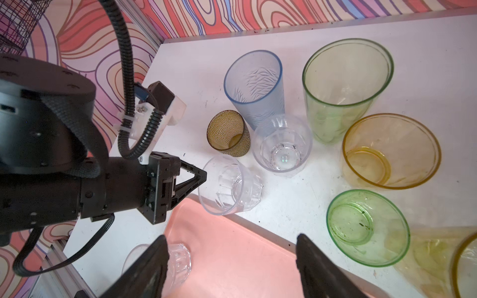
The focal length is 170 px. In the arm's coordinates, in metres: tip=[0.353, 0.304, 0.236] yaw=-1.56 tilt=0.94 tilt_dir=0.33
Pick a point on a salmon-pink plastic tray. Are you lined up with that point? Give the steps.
Salmon-pink plastic tray: pixel (242, 266)
Spot straight below the gripper: (279, 230)
Error right in the picture ~ -0.069 m
Error up in the picture ~ -0.053 m
Picture right, in the arm's axes = (cos(yaw), sin(yaw)) = (cos(-1.56), sin(-1.56)) = (0.011, -1.000)
Picture up, in the arm's axes = (-sin(yaw), cos(yaw)) = (1.000, 0.011)
Move = error right * picture right + error up * picture up = -0.069 * (0.011, -1.000) + (-0.053) * (1.000, 0.011) = (-0.054, 0.068) m
New position = tip + move = (0.353, 0.304) + (-0.054, 0.068) = (0.299, 0.372) m
Length of the move = sqrt((-0.054)**2 + 0.068**2) = 0.087 m
Lined up (within 0.02 m)? 0.087 >= 0.02, so no
